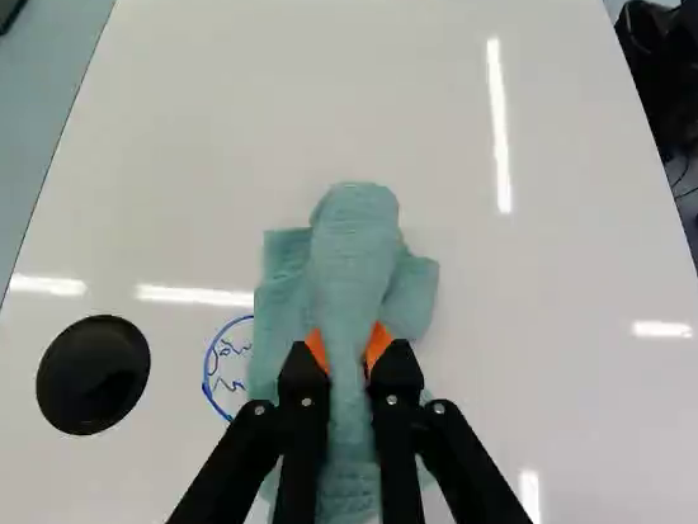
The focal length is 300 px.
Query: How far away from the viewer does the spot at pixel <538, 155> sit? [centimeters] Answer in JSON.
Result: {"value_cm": 30.2}
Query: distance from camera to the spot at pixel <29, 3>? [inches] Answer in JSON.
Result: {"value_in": 60.6}
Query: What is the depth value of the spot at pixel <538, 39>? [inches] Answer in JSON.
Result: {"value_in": 14.0}
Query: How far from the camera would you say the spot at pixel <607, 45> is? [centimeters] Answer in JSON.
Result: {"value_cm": 35.5}
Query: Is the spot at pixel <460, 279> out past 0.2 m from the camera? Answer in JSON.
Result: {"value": true}
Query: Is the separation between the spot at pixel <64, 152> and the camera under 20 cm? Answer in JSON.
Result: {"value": false}
